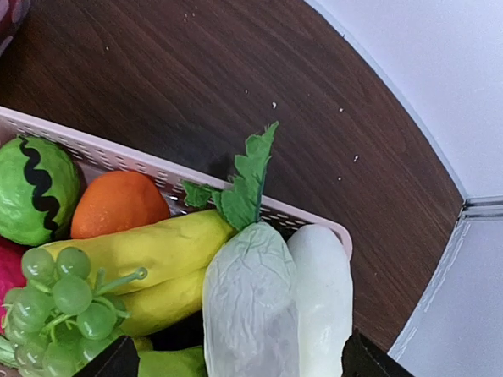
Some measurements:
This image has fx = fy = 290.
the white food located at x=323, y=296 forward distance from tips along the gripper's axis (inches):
2.3
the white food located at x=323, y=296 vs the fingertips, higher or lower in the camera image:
higher
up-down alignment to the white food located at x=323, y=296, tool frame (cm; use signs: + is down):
2.6
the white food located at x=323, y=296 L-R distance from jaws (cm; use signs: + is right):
4.9
